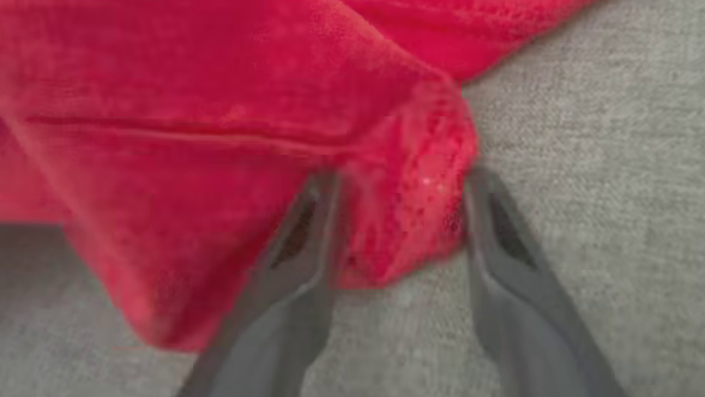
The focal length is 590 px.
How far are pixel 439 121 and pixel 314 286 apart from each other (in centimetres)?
4.1

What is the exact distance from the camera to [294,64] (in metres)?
0.103

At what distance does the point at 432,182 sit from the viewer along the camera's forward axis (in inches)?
4.19

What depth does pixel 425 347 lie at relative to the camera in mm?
96

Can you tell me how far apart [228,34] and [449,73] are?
0.044m

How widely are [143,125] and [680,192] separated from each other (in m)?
0.085

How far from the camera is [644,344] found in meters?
0.078

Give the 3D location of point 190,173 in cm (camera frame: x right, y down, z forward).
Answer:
(-2.7, -0.4, 10.3)

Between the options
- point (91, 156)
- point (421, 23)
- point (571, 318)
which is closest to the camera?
point (571, 318)

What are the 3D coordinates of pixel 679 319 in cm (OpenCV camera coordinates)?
(4.5, 1.7, 7.7)

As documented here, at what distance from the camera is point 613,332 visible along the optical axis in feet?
0.266

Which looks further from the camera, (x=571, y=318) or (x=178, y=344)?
(x=178, y=344)

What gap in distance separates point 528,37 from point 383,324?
0.062 meters

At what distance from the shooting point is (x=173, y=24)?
0.095 metres

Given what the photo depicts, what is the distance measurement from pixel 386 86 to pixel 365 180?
18 mm

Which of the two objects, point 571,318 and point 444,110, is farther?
point 444,110

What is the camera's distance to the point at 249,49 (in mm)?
101

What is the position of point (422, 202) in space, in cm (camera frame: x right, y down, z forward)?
(1.3, 0.1, 10.6)

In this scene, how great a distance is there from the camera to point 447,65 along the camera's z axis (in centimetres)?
11.7

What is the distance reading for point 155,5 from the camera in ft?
0.306

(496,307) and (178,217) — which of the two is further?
(178,217)

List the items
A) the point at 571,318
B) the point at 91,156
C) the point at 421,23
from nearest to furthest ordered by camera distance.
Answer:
the point at 571,318 → the point at 91,156 → the point at 421,23
